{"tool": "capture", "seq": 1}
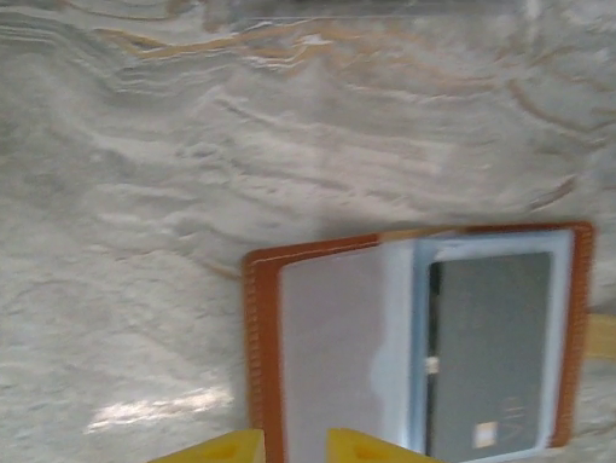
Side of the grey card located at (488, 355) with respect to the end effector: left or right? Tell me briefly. Right, judging by the image.
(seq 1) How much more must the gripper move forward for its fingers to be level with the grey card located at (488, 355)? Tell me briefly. Around 3.5 inches to go.
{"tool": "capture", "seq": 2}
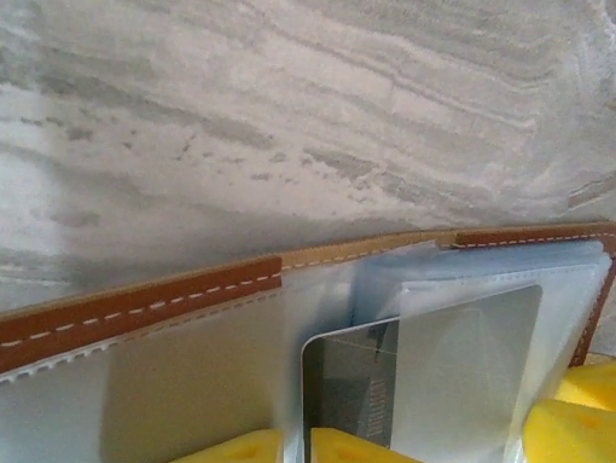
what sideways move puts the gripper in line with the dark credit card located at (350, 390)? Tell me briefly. 0.4 inches to the right or so.
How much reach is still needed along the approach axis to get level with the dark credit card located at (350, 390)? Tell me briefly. The dark credit card located at (350, 390) is 0.2 inches ahead.
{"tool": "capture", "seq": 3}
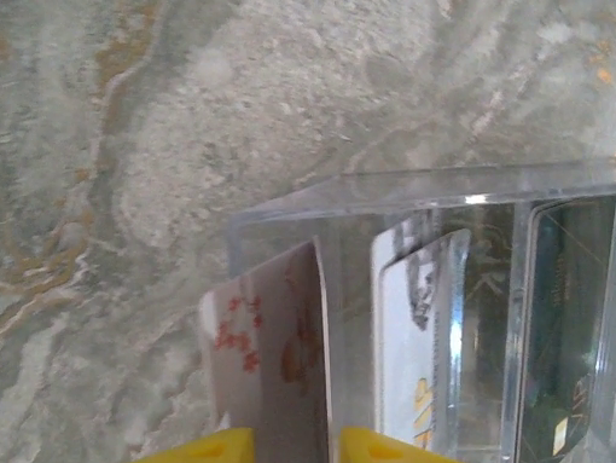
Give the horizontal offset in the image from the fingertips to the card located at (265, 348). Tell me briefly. Close to 0.3 inches to the left.
